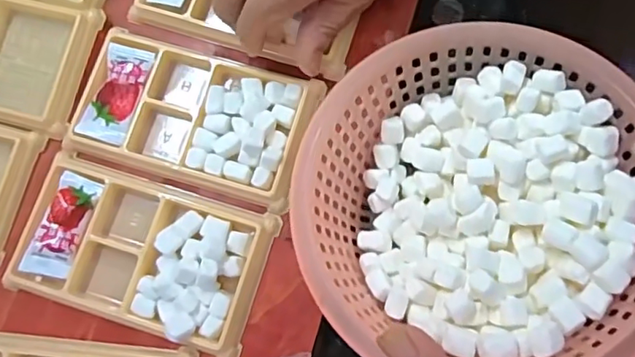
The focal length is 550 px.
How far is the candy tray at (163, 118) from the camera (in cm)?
31.6
